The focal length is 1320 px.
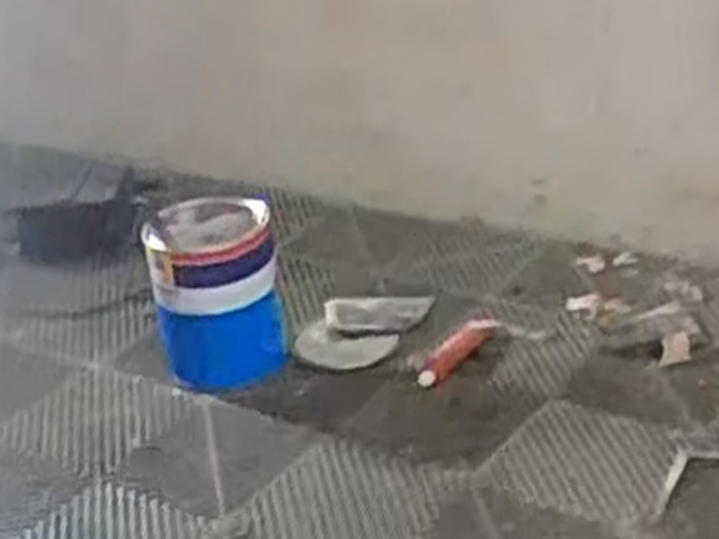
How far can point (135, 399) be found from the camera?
167.2 centimetres

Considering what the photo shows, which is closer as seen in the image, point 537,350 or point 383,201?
point 537,350

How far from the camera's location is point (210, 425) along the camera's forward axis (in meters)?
1.615

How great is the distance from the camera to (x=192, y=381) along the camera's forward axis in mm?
1760

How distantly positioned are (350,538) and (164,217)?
52.8 centimetres

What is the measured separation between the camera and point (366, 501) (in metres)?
1.488

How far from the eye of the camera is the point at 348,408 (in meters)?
1.611

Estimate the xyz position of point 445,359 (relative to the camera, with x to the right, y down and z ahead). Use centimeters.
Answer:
(10.9, 11.5, 168.3)

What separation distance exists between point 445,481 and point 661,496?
0.240 meters

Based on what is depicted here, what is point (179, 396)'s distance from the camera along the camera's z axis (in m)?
1.692

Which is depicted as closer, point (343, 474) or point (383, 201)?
point (343, 474)

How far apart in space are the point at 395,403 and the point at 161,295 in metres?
0.326

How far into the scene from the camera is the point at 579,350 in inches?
66.68

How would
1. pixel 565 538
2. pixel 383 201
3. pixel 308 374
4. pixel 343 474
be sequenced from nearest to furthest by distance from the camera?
pixel 565 538 < pixel 343 474 < pixel 308 374 < pixel 383 201

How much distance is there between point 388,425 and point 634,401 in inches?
11.84

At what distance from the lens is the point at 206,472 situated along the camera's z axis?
157.6 cm

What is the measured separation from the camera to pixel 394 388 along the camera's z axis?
5.364ft

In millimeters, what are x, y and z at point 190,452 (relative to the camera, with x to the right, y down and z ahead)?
(-205, 222, 1593)

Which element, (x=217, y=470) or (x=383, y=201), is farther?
(x=383, y=201)

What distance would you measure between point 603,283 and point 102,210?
0.811 metres

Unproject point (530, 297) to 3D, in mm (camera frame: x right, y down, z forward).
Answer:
(239, 40, 1851)

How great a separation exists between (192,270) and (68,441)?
25.9cm

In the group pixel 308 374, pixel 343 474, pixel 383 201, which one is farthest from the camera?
pixel 383 201
